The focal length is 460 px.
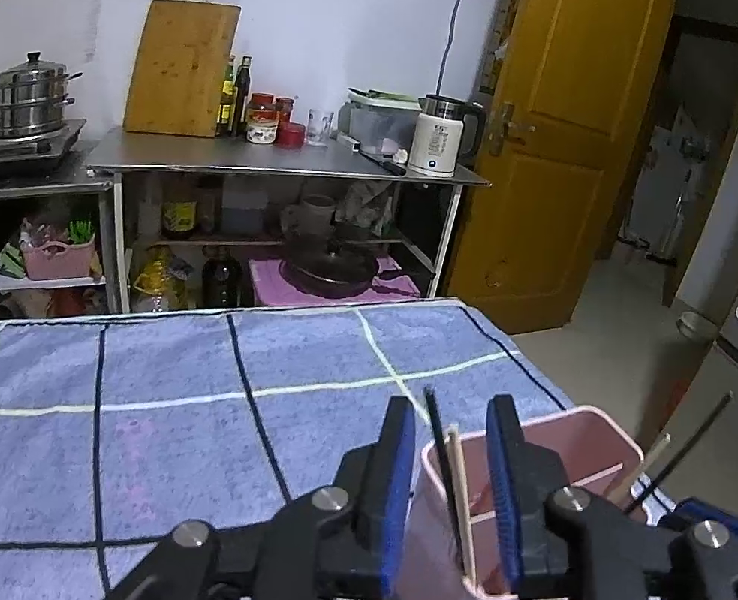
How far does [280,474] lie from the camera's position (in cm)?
37.6

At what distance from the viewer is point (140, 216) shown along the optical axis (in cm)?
133.2

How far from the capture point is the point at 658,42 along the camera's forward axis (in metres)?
1.46

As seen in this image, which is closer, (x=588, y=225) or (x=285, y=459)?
(x=285, y=459)

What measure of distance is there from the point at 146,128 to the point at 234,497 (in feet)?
4.38

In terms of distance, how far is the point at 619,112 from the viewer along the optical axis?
1.59 m

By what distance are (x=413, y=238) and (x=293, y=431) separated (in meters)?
1.37

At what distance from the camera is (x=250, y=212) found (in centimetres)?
150.8

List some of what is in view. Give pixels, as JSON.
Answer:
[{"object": "black stick", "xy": [446, 465]}]

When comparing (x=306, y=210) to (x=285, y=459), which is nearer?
(x=285, y=459)

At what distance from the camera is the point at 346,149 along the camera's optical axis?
1502 mm

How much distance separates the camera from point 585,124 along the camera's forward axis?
156.0cm

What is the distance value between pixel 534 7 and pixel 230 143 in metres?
1.07

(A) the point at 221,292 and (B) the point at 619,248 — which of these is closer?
(A) the point at 221,292

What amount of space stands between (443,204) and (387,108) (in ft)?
1.24

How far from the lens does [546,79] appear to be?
4.567 feet

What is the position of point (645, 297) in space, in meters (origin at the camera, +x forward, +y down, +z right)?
(2.739, -0.008, 1.863)

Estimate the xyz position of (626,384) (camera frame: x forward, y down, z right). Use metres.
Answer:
(1.794, 0.387, 1.125)
